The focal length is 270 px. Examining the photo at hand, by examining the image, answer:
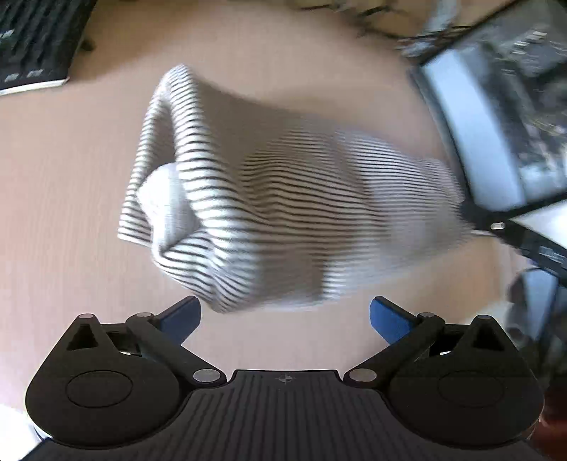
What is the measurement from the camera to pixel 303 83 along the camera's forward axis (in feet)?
0.800

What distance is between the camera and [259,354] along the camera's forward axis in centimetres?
16.4

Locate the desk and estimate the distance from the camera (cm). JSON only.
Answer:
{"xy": [64, 170], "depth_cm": 13.0}

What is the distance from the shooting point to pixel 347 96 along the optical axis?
0.273m

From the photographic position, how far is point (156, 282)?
0.491ft

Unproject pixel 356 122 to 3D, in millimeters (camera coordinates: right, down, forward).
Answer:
(81, -124, 269)

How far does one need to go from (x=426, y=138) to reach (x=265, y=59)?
27.5 centimetres

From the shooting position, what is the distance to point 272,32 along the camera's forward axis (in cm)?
24.4

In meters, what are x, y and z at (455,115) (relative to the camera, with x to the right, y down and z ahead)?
(0.287, -0.200, 0.343)

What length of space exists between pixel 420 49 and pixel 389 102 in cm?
21.9

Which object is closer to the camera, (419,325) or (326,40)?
(419,325)

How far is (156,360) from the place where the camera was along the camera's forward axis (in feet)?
0.221

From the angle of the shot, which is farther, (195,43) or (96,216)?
(195,43)

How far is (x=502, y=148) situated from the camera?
0.276 metres

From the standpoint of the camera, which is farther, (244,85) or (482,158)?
(482,158)

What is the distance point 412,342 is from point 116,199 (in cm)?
17.5

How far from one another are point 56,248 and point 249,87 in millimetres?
200

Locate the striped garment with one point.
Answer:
(284, 199)

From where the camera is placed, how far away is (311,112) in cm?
23.6
